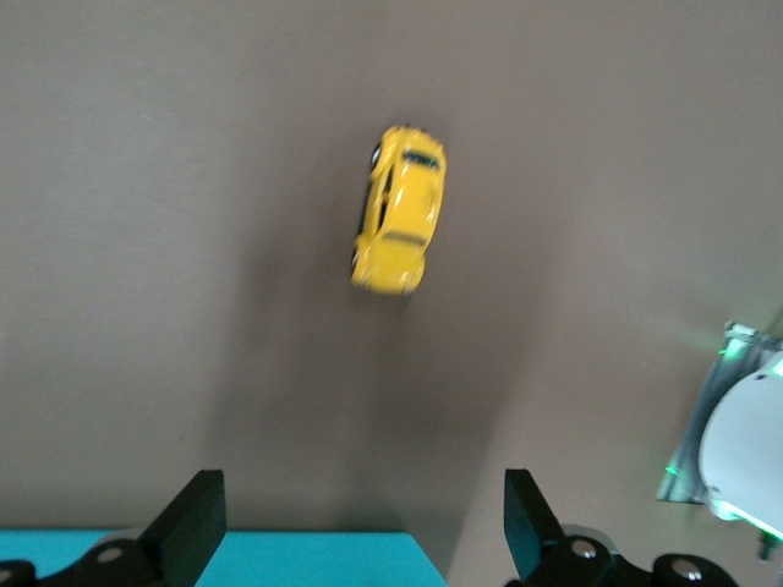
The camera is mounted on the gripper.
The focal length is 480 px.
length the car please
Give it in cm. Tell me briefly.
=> 11 centimetres end to end.
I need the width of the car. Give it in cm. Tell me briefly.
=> roughly 5 centimetres
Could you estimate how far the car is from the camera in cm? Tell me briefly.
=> It's 29 centimetres away.
